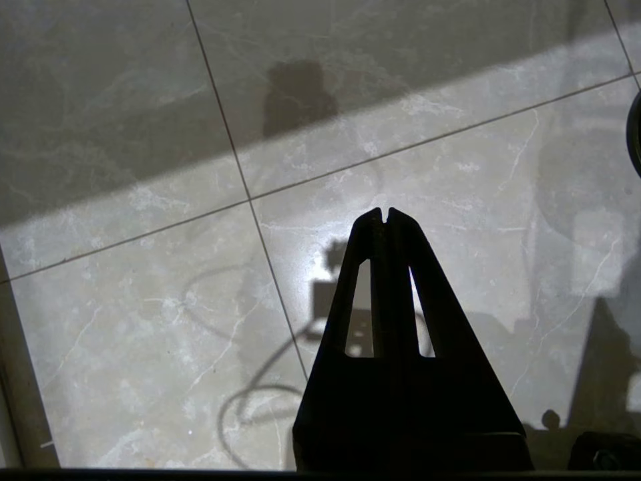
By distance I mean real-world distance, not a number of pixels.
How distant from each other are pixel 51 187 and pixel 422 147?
56.4 cm

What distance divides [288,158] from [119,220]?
0.269 m

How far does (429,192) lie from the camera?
64.1cm

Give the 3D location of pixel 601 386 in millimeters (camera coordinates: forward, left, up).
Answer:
(595, -404, -210)

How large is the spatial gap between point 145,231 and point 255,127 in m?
0.226

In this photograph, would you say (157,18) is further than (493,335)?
Yes

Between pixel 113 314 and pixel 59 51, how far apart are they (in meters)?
0.419

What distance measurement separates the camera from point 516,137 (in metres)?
0.638

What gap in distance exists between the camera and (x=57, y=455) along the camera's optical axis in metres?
0.646

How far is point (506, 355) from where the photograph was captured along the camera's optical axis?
61.0 centimetres

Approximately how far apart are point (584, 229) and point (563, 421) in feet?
0.917

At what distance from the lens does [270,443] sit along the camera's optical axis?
62.2 cm

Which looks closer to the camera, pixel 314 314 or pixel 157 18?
pixel 314 314

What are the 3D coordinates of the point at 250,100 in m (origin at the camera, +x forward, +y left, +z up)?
(0.674, 0.105, 0.213)

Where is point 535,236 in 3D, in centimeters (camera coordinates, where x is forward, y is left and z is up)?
(62.2, -31.7, 0.5)

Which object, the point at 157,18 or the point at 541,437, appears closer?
the point at 541,437

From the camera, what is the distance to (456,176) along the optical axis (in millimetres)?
640

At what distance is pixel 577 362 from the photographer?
1.972ft

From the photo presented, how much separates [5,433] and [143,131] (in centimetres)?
45.3

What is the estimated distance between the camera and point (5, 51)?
0.711 metres

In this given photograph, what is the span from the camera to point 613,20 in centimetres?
64.4
